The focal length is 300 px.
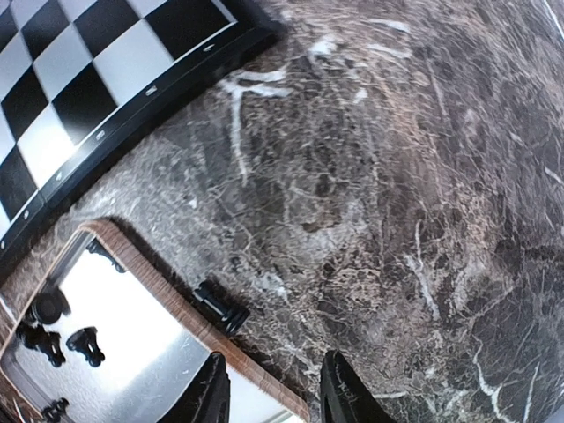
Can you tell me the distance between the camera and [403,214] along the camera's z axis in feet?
0.466

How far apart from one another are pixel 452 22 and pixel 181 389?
26.9cm

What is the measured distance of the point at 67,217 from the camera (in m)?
0.142

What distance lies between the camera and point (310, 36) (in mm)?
131

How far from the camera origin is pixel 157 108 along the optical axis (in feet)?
0.397

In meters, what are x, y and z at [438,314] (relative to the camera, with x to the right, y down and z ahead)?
(0.094, 0.058, 0.149)

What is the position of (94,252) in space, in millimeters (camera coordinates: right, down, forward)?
(-89, 20, 131)

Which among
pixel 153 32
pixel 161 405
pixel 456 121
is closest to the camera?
pixel 153 32

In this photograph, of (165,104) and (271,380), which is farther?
(271,380)

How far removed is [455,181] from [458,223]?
23mm

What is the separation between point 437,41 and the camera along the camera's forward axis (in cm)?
13.1

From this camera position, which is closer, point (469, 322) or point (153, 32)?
point (153, 32)

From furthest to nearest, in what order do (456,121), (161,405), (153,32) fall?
(161,405)
(456,121)
(153,32)

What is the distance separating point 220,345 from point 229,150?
0.096m

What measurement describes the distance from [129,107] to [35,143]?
0.197 ft

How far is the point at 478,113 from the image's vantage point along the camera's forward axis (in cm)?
13.5

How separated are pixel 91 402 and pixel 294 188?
0.202m

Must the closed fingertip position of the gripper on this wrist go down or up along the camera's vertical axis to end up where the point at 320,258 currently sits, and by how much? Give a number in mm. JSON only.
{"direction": "up", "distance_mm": 29}

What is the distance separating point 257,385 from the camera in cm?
14.0

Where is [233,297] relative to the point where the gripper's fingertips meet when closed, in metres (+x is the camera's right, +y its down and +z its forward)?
(-0.020, -0.009, 0.054)

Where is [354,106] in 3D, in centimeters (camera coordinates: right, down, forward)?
(3.9, -5.1, 13.6)

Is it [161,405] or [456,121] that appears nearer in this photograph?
[456,121]

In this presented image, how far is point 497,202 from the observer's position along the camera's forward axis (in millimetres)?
141

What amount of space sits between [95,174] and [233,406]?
0.500ft

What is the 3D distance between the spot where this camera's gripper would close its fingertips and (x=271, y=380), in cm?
6.8

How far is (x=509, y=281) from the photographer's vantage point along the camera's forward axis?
0.482 ft

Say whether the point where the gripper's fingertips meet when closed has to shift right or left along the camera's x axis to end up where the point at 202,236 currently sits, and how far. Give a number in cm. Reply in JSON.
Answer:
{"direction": "left", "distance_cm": 3.5}
